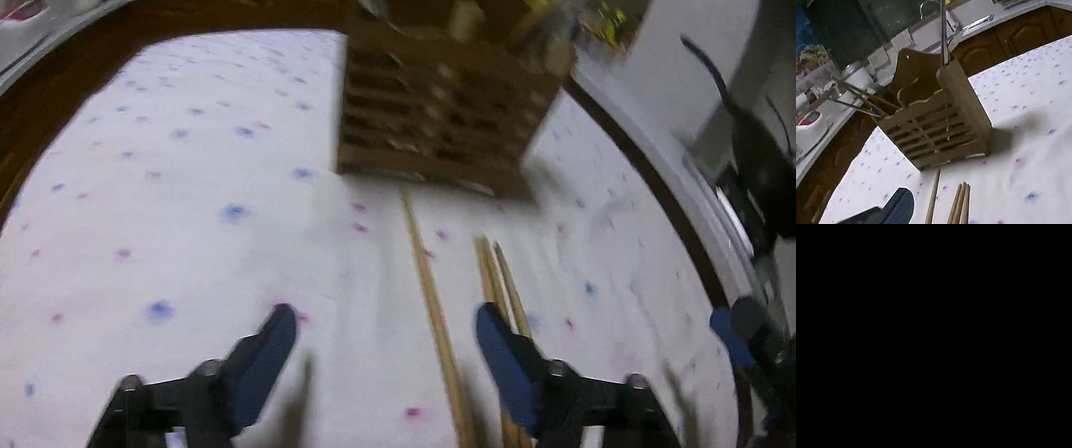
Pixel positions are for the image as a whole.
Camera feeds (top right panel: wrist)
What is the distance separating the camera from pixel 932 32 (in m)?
1.830

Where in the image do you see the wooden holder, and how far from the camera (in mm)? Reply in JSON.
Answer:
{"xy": [937, 124], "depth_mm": 297}

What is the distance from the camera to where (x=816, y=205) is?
96.8 cm

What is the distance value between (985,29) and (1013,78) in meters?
0.854

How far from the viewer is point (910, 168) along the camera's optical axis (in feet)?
1.311

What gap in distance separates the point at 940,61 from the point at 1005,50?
3.458ft

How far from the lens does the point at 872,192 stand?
41.3cm

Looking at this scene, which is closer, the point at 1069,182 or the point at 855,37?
the point at 1069,182

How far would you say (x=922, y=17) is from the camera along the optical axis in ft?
6.260

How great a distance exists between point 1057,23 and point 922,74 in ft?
3.581

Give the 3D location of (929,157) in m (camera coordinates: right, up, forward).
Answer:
(-0.008, -0.071, 0.344)

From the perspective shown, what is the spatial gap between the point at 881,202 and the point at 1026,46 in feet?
3.878

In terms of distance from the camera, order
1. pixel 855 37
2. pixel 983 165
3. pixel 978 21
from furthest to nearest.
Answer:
pixel 855 37
pixel 978 21
pixel 983 165

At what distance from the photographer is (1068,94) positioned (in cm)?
28.8

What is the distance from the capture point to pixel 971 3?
63.32 inches

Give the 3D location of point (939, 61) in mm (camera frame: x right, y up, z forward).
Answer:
(6, 74, 312)

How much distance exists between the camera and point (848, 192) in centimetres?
48.7
